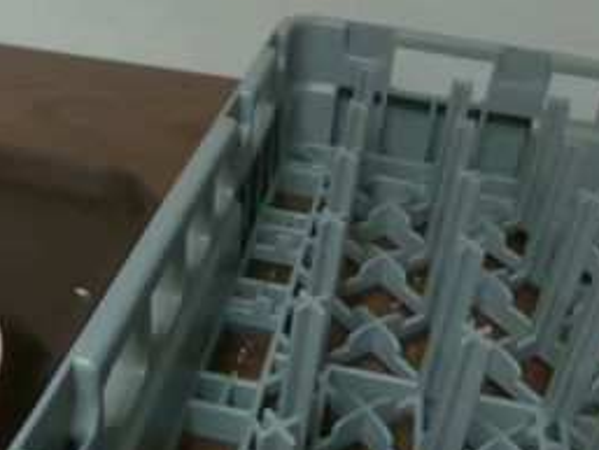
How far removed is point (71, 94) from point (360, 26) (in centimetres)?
23.1

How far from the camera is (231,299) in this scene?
1.162ft

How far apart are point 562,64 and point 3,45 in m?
0.443

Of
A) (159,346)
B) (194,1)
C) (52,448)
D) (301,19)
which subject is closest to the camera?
(52,448)

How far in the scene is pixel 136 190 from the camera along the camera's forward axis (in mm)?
445

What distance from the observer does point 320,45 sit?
0.457 m

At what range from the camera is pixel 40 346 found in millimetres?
338

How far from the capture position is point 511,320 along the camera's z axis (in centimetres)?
37.3

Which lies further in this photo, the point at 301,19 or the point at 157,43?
the point at 157,43

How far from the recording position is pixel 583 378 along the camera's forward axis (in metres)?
0.302

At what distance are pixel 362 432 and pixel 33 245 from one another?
20.3 centimetres

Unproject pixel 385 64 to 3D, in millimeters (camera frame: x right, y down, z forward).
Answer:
(53, -99, 464)

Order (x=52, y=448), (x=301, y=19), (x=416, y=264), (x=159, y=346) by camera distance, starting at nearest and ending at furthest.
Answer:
1. (x=52, y=448)
2. (x=159, y=346)
3. (x=416, y=264)
4. (x=301, y=19)

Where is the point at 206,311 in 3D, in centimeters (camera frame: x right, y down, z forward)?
(-3.8, 3.5, 31.3)

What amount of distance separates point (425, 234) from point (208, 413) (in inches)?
6.64

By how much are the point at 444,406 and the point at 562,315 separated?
12.8cm

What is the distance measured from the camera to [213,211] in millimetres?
312

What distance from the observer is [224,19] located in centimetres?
59.0

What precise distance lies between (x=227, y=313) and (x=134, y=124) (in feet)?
0.736

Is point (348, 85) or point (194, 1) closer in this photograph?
point (348, 85)

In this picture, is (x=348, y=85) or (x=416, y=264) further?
(x=348, y=85)

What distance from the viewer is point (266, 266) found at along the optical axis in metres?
0.398

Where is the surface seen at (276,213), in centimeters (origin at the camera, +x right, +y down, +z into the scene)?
(-1.3, -0.7, 42.2)
